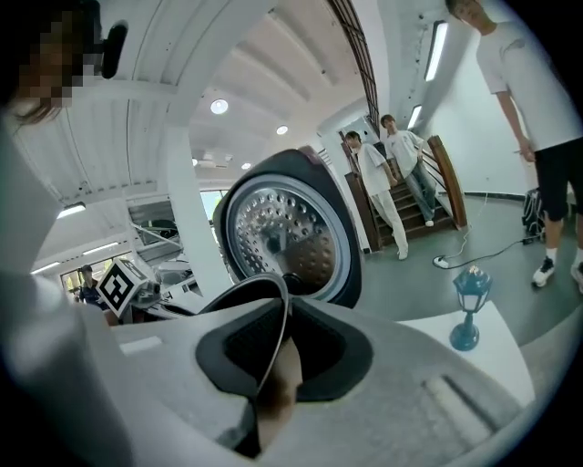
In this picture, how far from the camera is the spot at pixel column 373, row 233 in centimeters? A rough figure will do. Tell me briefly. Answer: Roughly 195 cm from the viewpoint.
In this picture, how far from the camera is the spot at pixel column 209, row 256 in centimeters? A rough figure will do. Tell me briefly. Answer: Roughly 109 cm from the viewpoint.
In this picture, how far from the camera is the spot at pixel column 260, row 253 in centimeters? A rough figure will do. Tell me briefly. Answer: Roughly 25 cm from the viewpoint.
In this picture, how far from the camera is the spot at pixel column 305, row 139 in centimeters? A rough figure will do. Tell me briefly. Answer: Roughly 518 cm from the viewpoint.
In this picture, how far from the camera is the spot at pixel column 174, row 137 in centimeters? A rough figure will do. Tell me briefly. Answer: Roughly 103 cm from the viewpoint.
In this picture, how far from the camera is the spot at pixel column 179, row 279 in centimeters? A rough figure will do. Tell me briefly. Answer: Roughly 105 cm from the viewpoint.
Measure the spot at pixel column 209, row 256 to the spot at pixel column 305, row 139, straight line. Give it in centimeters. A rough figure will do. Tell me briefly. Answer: 591 cm
